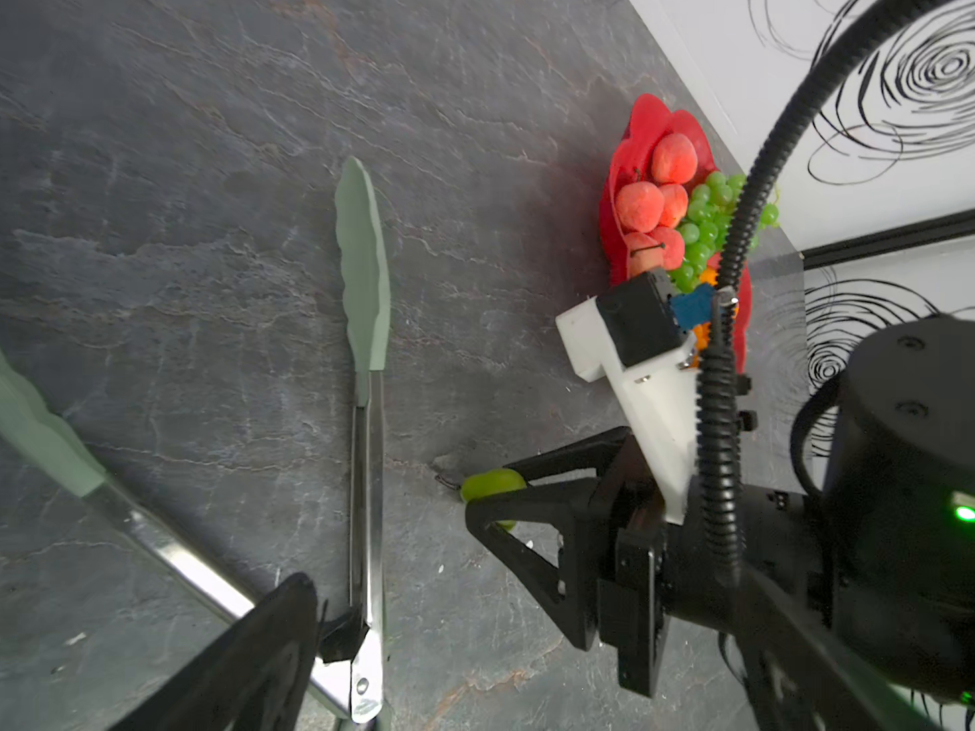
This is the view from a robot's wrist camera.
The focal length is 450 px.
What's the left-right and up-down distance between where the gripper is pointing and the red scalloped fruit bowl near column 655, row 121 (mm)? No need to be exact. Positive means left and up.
[-114, 65]

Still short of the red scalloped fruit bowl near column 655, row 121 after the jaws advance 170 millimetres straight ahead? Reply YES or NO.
YES

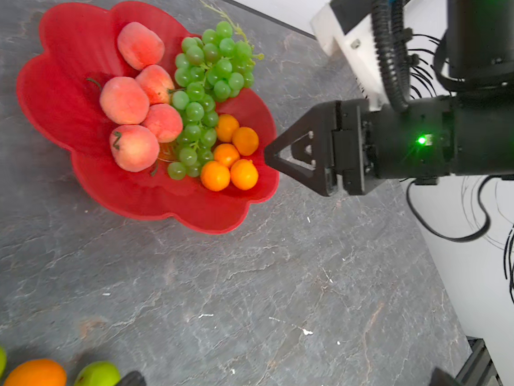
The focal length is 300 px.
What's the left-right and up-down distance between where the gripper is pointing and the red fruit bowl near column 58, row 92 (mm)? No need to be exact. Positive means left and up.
[200, 54]

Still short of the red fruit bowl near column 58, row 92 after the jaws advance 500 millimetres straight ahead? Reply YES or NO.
NO

